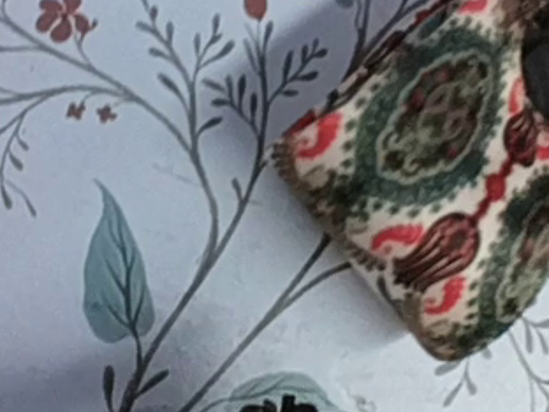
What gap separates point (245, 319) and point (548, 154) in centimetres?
7.4

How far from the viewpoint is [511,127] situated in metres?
0.12

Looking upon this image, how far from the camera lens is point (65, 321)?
0.374 feet

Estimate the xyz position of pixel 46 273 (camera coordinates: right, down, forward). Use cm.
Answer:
(-4.5, 1.4, 11.4)

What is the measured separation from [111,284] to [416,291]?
60 millimetres

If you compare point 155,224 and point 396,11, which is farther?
point 396,11

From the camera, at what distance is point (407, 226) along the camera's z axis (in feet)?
0.35

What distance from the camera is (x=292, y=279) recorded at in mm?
131

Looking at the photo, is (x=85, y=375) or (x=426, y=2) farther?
(x=426, y=2)

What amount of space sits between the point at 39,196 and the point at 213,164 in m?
0.04

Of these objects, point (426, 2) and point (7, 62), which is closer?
point (7, 62)

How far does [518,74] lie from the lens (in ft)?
0.39

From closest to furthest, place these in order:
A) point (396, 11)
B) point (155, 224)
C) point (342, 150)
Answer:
point (342, 150) → point (155, 224) → point (396, 11)

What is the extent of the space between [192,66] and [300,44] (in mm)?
28

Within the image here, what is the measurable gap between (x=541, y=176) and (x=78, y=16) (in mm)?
106

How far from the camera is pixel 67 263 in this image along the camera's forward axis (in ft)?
0.38

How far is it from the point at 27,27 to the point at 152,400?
8.4 cm

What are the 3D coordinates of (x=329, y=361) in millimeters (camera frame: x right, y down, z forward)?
(12, 35, 131)

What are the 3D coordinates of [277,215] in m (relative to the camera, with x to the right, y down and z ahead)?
(0.001, 0.002, 0.133)

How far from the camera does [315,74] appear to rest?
14.2cm

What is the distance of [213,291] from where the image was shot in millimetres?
125

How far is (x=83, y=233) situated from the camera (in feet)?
0.39

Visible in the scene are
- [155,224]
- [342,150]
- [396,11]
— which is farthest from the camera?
[396,11]
